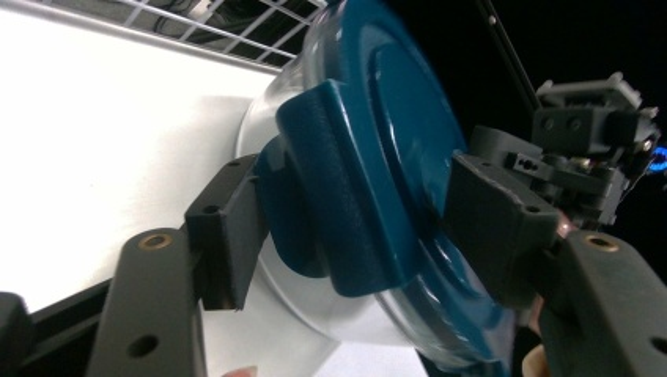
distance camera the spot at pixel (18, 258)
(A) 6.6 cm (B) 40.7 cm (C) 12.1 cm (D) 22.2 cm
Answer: D
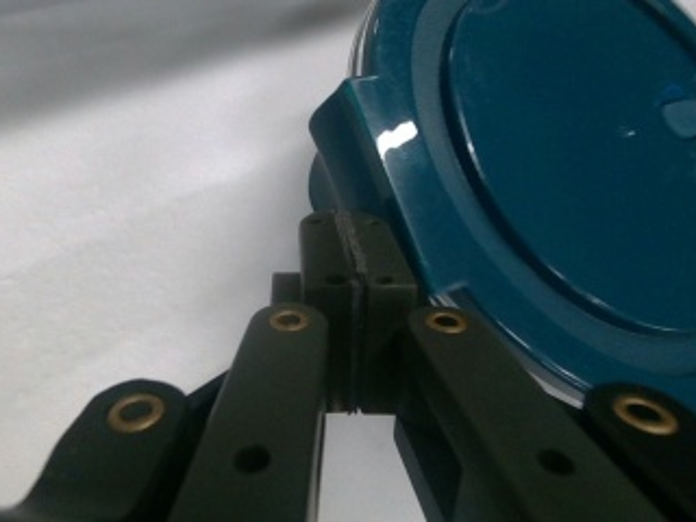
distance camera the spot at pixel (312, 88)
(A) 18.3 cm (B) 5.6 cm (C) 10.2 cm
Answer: A
